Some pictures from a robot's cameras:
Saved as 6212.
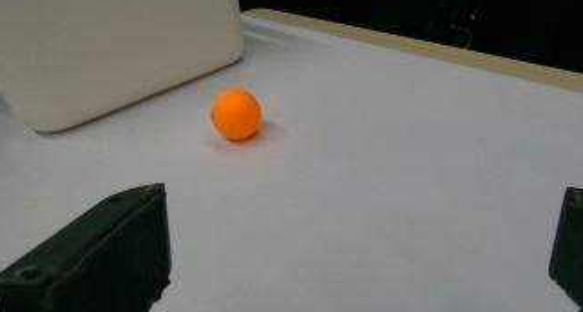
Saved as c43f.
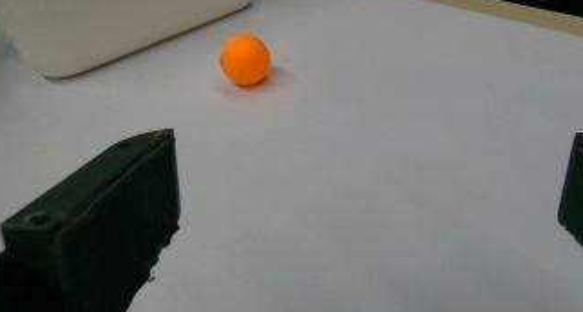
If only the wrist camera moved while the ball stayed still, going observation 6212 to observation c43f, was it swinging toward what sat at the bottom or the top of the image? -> the bottom
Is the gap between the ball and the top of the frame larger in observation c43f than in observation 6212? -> no
